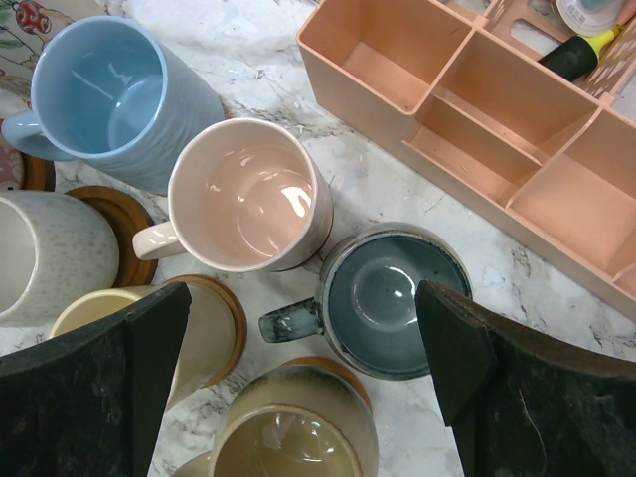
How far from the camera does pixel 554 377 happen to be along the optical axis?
0.213ft

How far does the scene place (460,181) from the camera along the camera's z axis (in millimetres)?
258

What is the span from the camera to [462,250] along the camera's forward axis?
295 millimetres

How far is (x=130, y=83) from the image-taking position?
301 mm

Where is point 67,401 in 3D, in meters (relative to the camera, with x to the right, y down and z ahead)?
(-0.049, 0.031, 0.075)

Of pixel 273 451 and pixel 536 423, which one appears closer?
pixel 536 423

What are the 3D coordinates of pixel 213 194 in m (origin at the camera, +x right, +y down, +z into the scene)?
(-0.071, -0.030, 0.259)

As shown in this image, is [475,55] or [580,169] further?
[580,169]

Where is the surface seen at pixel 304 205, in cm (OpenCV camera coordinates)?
(-1.2, -2.7, 30.2)

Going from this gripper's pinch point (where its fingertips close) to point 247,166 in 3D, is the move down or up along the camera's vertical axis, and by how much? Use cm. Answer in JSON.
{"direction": "up", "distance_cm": 7.0}

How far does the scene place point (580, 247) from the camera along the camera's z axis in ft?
0.856

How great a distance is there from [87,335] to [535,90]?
0.828 ft

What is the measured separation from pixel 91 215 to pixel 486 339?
0.930 feet

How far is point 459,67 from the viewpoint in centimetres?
24.4

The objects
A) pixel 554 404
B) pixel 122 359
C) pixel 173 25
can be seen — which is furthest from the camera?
pixel 173 25

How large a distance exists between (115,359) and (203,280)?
22.2cm

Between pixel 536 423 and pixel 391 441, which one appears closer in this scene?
pixel 536 423

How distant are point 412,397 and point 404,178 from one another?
16.7 cm

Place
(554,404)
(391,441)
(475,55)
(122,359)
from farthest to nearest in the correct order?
(391,441) → (475,55) → (122,359) → (554,404)

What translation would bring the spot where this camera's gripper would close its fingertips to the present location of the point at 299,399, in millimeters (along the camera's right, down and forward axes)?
(-4, 69, 64)

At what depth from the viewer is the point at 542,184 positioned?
0.266 meters

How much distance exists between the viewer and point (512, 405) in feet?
0.257

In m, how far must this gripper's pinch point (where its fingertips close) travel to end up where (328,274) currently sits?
0.063

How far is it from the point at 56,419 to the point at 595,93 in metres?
0.290

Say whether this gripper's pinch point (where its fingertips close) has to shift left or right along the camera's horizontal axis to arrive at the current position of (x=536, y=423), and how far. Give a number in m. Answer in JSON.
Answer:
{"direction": "right", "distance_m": 0.046}

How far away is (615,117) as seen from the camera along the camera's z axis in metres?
0.205

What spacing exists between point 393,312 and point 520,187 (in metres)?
0.121
